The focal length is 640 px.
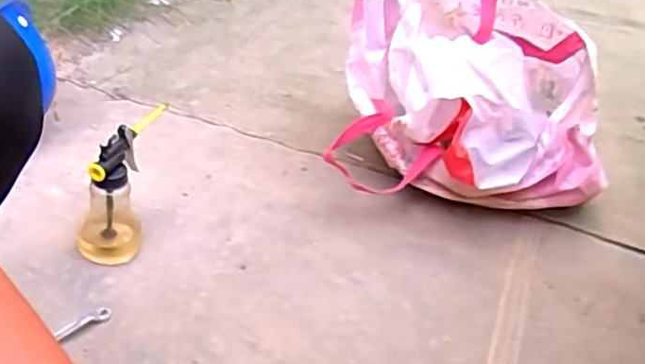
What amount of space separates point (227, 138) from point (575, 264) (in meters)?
0.517

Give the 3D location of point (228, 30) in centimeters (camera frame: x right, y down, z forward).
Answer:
(-20.6, -32.8, 137.6)

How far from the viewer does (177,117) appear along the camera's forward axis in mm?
1045

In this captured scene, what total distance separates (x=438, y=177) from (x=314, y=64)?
0.472 m

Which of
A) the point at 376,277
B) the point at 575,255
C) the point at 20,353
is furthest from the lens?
the point at 575,255

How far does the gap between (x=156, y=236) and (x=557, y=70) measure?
589 mm

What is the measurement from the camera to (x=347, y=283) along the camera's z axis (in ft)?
2.556

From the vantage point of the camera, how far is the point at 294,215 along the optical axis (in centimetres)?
87.2

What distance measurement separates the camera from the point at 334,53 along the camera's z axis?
51.02 inches

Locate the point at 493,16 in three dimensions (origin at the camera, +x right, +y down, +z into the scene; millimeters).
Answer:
(214, -212, 877)

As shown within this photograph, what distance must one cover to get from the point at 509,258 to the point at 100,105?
2.219 feet

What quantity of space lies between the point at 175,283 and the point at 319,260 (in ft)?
0.608

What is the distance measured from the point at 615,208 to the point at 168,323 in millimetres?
678

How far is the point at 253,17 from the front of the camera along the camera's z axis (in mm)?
1460

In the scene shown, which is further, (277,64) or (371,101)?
(277,64)

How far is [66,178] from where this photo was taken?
875 millimetres

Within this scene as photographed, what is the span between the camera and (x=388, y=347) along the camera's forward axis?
70.4 cm

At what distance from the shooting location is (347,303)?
753mm

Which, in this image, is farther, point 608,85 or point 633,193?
point 608,85

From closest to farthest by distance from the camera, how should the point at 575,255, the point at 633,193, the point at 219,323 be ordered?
the point at 219,323 < the point at 575,255 < the point at 633,193

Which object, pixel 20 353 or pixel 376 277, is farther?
pixel 376 277

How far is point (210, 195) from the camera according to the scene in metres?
0.885

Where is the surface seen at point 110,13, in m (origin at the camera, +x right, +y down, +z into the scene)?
(-0.421, -0.337, 1.230)
